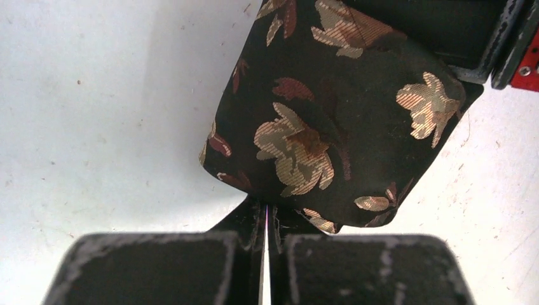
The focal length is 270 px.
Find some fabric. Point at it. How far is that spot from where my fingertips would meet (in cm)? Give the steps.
Where the fingertips would meet: pixel (266, 185), depth ≈ 14.9 cm
Fabric: pixel (345, 103), depth ≈ 8.9 cm
Forward = object depth - fingertip depth = 8.9 - 14.9 = -6.0 cm
Right of the fingertips ≈ 2.7 cm
Down from the fingertips ≈ -3.4 cm
Distance = sqrt(forward^2 + right^2 + down^2) = sqrt((-6.0)^2 + 2.7^2 + (-3.4)^2) = 7.4 cm
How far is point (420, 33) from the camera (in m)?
0.089
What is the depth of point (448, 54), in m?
0.086
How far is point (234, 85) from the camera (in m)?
0.098
